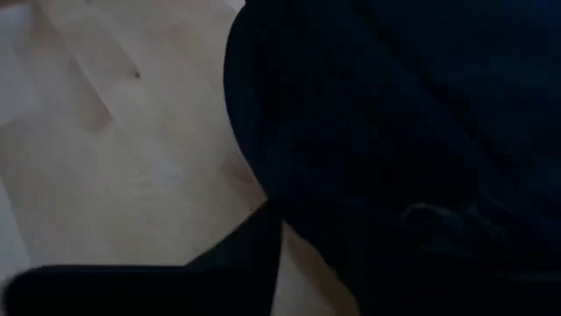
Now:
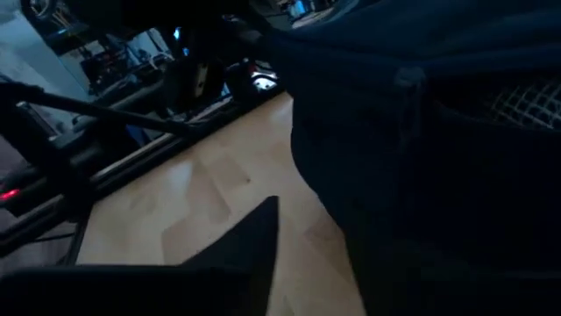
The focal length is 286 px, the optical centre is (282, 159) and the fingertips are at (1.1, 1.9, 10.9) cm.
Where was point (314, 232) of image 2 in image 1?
[233, 172]
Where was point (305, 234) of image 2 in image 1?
[220, 170]
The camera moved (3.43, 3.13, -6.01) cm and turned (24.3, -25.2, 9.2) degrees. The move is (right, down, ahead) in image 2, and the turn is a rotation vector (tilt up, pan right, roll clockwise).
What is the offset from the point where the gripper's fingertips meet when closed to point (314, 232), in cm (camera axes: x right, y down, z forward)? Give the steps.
In image 1: (233, 172)
Lens distortion: small
With the camera's turn undone = (233, 172) rotated by (-24.3, 25.2, -9.2) degrees = (379, 306)
Shift in y = 306 - 232 = 74 px
Pixels from centre = 306 - 159 = 147 px
Depth = (focal length * move down - pixels from centre * move ahead) / shift = (286 * 3.13 - 147 * (-6.01)) / 74 = (895.18 - (-883.47)) / 74 = 1778.65 / 74 = 24.0 cm
Right of the camera = (x - centre x) * depth / focal length = (314 - 282) * 24.0 / 286 = 2.7 cm
Down from the camera = (y - centre y) * depth / focal length = (232 - 159) * 24.0 / 286 = 6.1 cm
From the fingertips = (right, down, depth) - fingertips = (2.7, 6.1, 24.0) - (1.1, 1.9, 10.9) = (1.6, 4.2, 13.1) cm
Is that point where the fingertips would close? no
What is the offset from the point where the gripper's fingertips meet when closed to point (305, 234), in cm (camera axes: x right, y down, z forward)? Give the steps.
In image 1: (220, 170)
Lens distortion: small
With the camera's turn undone = (220, 170) rotated by (-24.3, 25.2, -9.2) degrees = (364, 304)
Shift in y = 304 - 234 = 70 px
Pixels from centre = 304 - 159 = 145 px
Depth = (focal length * move down - pixels from centre * move ahead) / shift = (286 * 3.13 - 145 * (-6.01)) / 70 = (895.18 - (-871.45)) / 70 = 1766.63 / 70 = 25.2 cm
Right of the camera = (x - centre x) * depth / focal length = (305 - 282) * 25.2 / 286 = 2.0 cm
Down from the camera = (y - centre y) * depth / focal length = (234 - 159) * 25.2 / 286 = 6.6 cm
From the fingertips = (right, down, depth) - fingertips = (2.0, 6.6, 25.2) - (1.1, 1.9, 10.9) = (0.9, 4.7, 14.3) cm
Is that point where the fingertips would close? no
